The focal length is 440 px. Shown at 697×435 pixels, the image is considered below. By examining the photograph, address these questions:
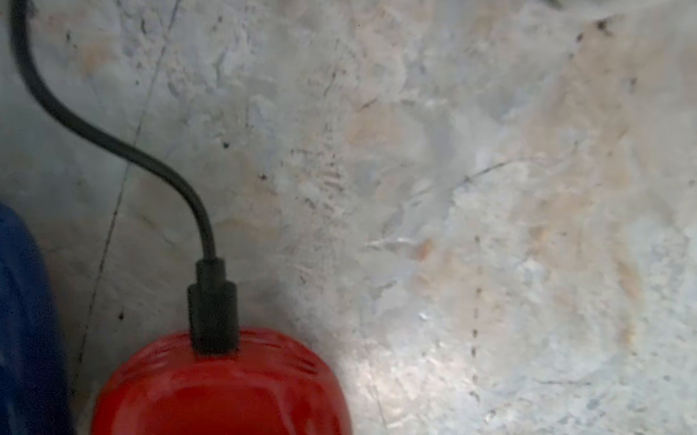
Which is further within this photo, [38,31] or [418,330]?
[418,330]

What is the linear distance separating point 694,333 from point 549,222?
0.05m

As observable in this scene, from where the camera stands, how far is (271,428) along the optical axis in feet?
0.25

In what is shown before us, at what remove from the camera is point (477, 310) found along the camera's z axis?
116mm

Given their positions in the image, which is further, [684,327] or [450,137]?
[684,327]

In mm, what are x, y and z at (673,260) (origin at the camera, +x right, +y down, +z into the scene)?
(74, 11, 126)

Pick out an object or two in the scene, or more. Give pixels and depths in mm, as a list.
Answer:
- table [503, 196]: 114 mm
- black plug [213, 305]: 83 mm

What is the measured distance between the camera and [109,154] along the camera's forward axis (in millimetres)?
90

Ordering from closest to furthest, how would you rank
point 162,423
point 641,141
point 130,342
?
point 162,423 < point 130,342 < point 641,141

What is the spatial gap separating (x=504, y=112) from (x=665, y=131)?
37 millimetres

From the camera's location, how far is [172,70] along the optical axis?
0.09 metres

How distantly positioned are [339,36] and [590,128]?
0.06 m

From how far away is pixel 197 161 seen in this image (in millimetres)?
95

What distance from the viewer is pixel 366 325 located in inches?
4.33

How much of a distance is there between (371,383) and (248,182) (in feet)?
0.18

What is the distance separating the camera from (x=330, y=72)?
0.10 meters

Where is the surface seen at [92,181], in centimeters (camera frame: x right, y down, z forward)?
(-5.7, -0.8, 9.0)

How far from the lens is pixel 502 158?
0.369 feet
